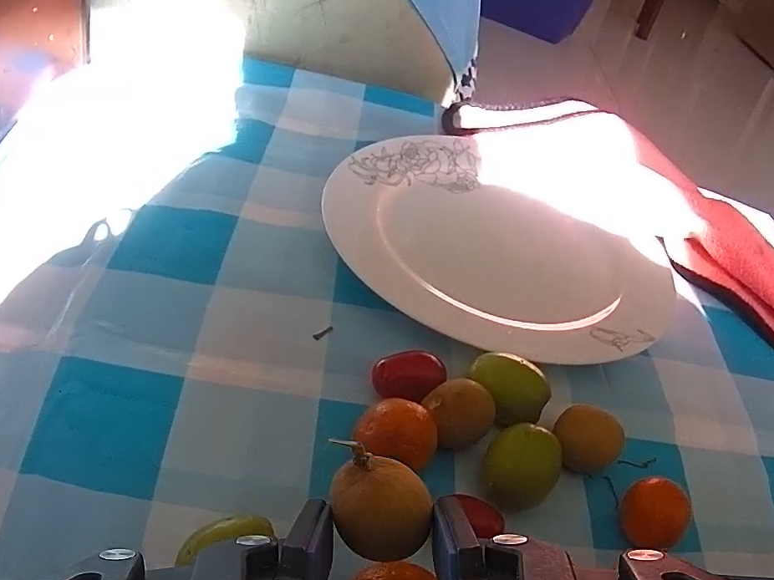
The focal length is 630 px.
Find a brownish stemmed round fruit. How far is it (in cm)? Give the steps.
Position in the image: (380, 506)
Edges: (328, 499), (434, 502)
Apparent size = √((434 − 328)² + (502 − 499)²) = 106 px
Actual size ≈ 2.6 cm
Distance = focal length × actual size ÷ apparent size = 630 × 2.6 ÷ 106 = 15.5 cm
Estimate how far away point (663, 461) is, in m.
0.271
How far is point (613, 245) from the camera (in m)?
0.365
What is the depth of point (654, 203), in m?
0.383
